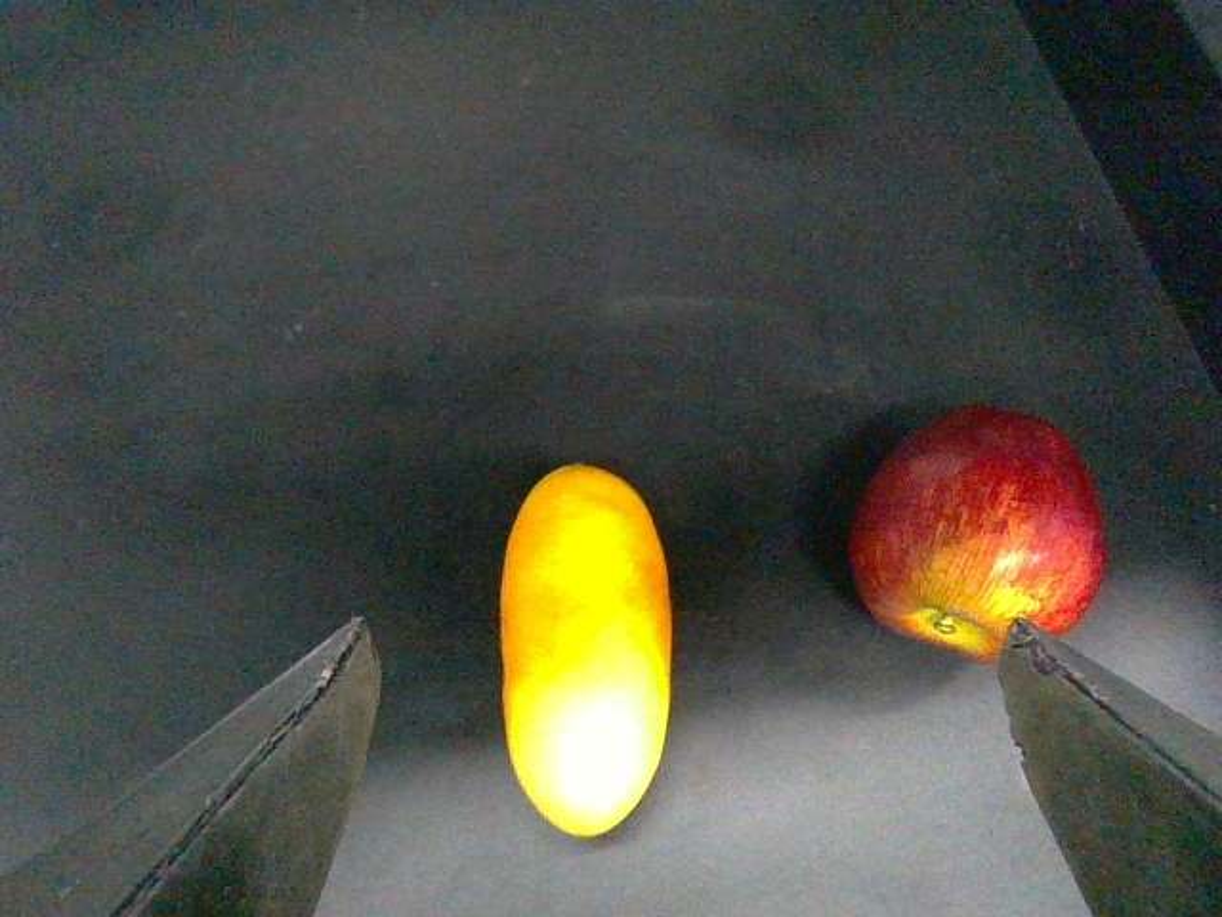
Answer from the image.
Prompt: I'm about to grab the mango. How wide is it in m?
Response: approx. 0.052 metres

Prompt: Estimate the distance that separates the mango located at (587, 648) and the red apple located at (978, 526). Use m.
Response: approx. 0.120 metres

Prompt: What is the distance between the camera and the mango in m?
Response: approx. 0.220 metres

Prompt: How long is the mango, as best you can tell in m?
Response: approx. 0.115 metres

